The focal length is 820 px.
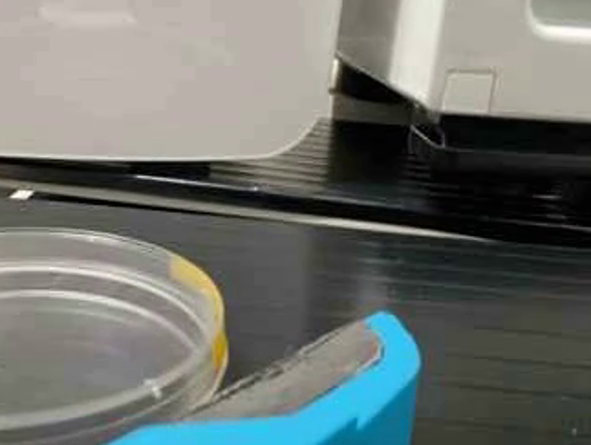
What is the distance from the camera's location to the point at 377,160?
399 mm

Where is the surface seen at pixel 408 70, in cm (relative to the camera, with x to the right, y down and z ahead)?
(4.7, -6.3, 34.4)

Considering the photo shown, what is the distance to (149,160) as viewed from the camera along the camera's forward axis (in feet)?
1.20

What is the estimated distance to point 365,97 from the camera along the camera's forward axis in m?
0.43

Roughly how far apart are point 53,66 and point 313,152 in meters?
0.13

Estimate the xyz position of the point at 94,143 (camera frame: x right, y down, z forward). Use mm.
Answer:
(-88, -35, 361)

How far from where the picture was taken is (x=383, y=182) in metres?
0.38

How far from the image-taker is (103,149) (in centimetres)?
36.2

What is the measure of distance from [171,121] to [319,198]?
2.86 inches

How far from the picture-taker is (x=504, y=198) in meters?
0.37

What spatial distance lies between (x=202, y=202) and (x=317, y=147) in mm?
73

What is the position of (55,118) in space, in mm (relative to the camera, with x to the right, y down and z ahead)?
(-104, -45, 356)

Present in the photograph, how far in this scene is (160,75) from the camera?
35.0cm

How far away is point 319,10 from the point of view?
13.52 inches

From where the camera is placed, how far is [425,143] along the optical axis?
1.147 ft

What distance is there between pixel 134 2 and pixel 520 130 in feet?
0.55
